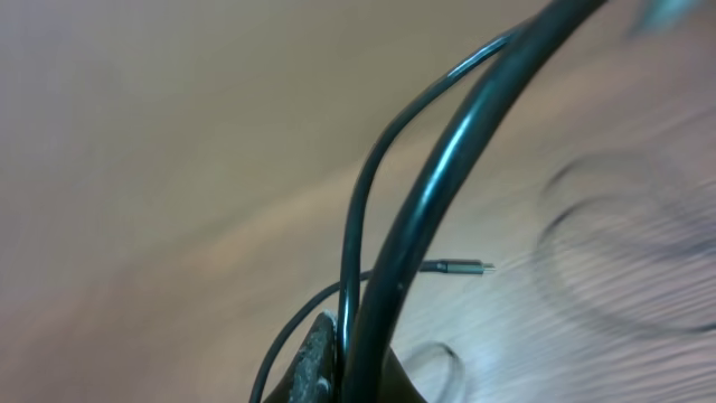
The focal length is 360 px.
Say which is more distant from the camera: the spot at 243,49 or the spot at 668,25. Format: JSON
Answer: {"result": "spot at 668,25"}
How far would I have to move to get from the spot at 666,294 to the spot at 691,364 in a straight line (centimetres)? Format: JSON
Answer: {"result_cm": 6.3}
The spot at 312,366 or the spot at 666,294, farther from camera? Format: JSON
Answer: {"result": "spot at 666,294"}
Which is closer to where the photo was taken from, the spot at 691,364 or the spot at 100,64? Format: JSON
Answer: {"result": "spot at 691,364"}
